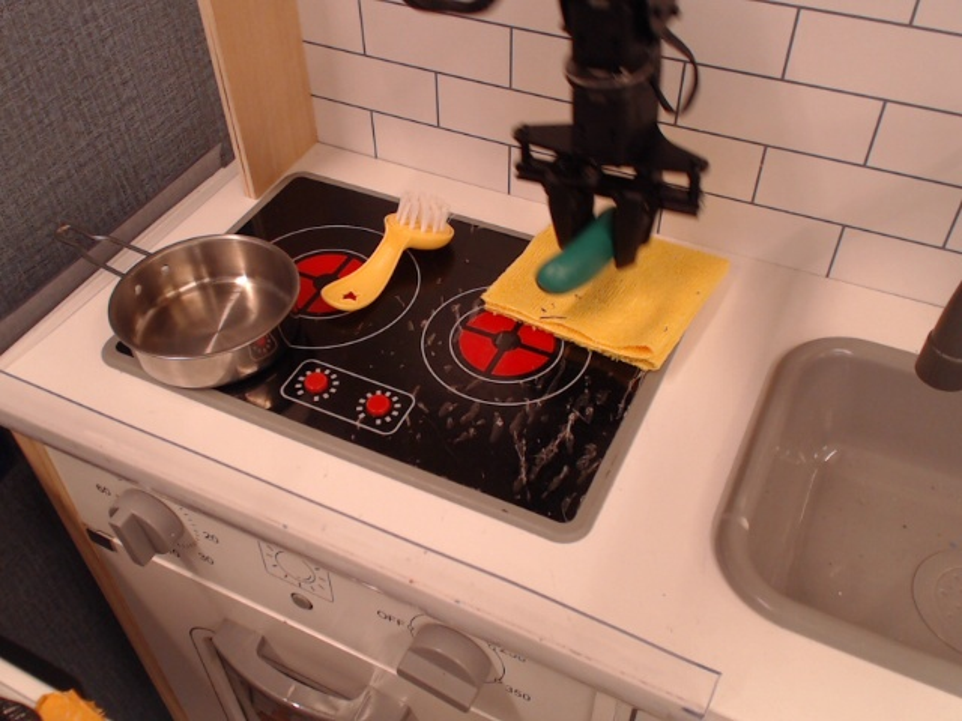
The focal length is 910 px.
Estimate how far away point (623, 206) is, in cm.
46.1
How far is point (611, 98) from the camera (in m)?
0.426
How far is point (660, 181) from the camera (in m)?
0.464
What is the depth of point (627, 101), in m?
0.426
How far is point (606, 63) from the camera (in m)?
0.416
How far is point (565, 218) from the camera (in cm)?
48.6
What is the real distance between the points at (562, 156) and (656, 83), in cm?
5.9
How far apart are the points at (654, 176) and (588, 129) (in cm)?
4.2
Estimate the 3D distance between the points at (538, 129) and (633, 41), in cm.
8.0
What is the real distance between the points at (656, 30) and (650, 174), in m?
0.073
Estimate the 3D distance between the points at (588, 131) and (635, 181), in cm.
3.6
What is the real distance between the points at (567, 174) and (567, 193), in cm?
0.9
